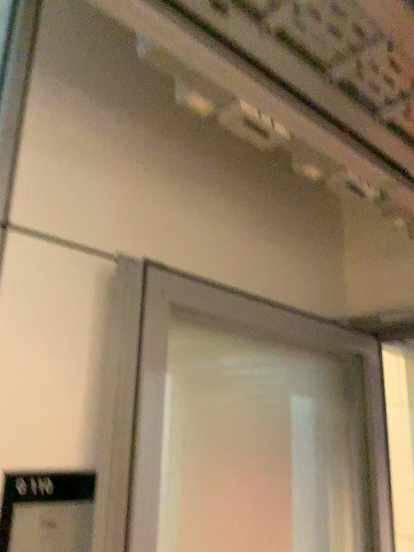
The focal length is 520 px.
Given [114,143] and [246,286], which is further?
[246,286]

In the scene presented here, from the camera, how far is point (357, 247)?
5.70 feet

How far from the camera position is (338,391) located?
1642 millimetres

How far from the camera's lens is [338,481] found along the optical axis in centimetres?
151

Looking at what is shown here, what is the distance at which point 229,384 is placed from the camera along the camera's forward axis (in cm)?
131

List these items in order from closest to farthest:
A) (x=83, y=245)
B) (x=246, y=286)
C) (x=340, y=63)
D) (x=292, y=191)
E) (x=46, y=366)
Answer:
1. (x=340, y=63)
2. (x=46, y=366)
3. (x=83, y=245)
4. (x=246, y=286)
5. (x=292, y=191)

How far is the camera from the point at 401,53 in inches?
30.0

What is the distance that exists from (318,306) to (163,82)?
0.82 m

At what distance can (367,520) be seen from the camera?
1505 mm

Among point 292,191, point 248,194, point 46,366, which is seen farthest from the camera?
point 292,191

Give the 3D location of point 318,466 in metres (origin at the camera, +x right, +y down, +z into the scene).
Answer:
(0.32, 0.55, 1.49)

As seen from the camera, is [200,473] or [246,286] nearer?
[200,473]

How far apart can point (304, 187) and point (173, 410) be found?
919 millimetres

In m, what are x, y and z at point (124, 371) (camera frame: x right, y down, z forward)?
(-0.15, 0.17, 0.91)

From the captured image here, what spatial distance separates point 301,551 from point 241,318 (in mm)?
652

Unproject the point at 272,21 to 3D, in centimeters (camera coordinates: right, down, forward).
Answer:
(9, -36, 74)

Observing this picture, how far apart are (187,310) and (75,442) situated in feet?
1.29

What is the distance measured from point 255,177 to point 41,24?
0.71 m

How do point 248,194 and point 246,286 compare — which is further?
point 248,194

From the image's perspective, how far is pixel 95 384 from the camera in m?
1.05

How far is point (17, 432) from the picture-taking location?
3.00 ft

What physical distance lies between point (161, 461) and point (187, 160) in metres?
0.74

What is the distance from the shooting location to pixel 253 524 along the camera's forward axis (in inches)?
50.1
